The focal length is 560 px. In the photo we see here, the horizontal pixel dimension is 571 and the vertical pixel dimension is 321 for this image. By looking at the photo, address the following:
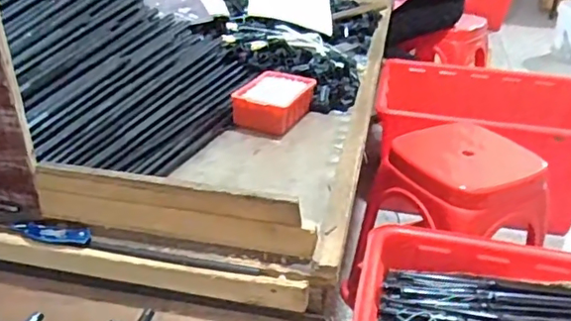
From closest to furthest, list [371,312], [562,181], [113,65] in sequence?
[113,65], [371,312], [562,181]

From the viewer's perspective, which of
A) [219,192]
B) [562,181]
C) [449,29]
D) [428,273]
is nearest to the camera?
[219,192]

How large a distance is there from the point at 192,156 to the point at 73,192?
0.682 feet

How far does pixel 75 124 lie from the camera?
0.755 meters

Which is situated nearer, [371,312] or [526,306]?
[371,312]

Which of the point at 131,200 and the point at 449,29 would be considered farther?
the point at 449,29

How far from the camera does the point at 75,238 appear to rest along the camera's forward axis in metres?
0.627

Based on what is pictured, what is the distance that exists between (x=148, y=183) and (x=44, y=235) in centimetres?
13.2

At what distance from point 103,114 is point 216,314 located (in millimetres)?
352

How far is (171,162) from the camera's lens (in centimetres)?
77.3

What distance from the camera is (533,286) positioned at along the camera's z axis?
1.107 metres

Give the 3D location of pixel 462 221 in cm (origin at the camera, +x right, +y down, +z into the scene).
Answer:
(37.5, 12.9, 118.9)

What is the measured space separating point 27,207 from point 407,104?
1444mm

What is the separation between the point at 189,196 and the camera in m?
0.624

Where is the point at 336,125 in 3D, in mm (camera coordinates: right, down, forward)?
(84, -58, 927)

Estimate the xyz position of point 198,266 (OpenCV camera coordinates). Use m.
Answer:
(-0.094, 0.115, 0.608)

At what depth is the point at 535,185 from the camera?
125.6 centimetres

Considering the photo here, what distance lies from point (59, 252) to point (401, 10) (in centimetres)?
177.7

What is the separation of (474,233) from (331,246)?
0.686 meters

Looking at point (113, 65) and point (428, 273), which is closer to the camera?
point (113, 65)

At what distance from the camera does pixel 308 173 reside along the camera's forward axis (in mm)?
787

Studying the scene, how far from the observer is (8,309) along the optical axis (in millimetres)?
577

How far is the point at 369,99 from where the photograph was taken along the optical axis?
3.281ft
